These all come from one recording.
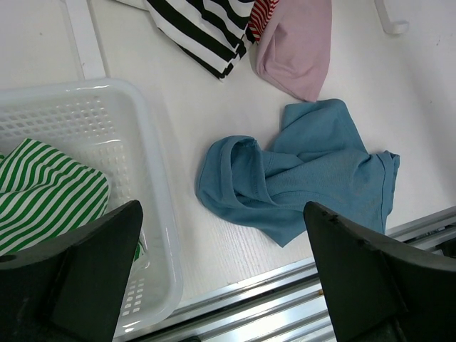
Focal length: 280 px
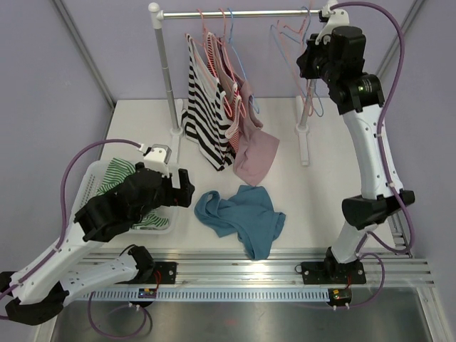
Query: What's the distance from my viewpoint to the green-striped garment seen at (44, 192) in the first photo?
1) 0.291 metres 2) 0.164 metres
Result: 1)
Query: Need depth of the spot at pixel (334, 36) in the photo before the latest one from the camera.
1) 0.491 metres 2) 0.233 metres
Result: 1)
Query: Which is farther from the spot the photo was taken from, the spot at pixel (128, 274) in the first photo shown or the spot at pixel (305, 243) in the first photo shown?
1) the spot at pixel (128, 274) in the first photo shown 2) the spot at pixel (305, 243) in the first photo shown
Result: 2)
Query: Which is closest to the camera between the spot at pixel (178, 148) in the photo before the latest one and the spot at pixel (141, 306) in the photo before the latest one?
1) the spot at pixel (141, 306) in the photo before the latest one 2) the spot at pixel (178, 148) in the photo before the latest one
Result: 1)
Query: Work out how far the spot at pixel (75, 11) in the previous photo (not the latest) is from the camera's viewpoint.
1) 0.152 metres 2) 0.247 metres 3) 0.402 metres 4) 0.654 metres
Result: 3)
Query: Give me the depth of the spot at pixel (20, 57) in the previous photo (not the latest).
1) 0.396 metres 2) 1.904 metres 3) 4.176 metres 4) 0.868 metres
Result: 1)
